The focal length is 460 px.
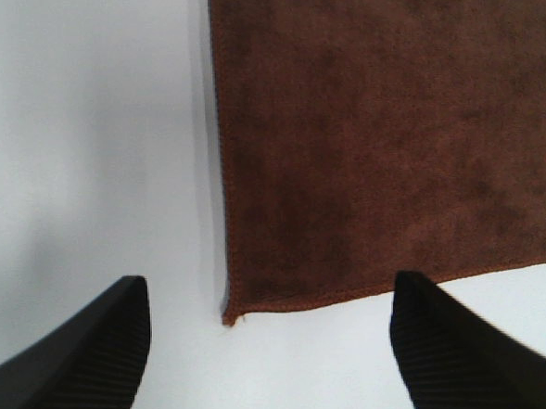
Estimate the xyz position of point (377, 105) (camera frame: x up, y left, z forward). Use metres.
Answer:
(0.045, -0.047, 0.207)

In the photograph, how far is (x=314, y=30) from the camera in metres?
0.19

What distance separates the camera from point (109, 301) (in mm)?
101

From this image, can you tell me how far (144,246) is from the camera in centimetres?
17.7

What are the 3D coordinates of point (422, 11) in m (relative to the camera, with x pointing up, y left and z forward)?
(0.089, -0.069, 0.211)

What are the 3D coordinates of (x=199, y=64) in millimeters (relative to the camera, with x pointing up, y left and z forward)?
(56, 29, 180)

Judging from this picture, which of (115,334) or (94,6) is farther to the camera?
(94,6)

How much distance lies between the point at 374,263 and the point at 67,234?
0.13 meters

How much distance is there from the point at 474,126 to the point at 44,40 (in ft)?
0.63

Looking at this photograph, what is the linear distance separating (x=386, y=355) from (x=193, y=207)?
0.387ft

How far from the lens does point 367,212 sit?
0.21 m

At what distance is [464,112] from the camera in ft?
0.73

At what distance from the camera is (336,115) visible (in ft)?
0.66

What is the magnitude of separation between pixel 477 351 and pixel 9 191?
0.15 meters

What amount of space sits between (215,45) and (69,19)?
53 mm

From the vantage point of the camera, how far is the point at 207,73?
0.18 meters

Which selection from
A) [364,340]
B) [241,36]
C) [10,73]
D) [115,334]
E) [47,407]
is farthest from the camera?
[364,340]

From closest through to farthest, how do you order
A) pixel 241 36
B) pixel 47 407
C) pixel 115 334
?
1. pixel 47 407
2. pixel 115 334
3. pixel 241 36

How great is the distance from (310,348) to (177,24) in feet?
0.48

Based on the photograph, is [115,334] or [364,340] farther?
[364,340]

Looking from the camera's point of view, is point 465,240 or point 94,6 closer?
point 94,6

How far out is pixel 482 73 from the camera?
226 mm

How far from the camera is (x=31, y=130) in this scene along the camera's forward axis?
0.16 m
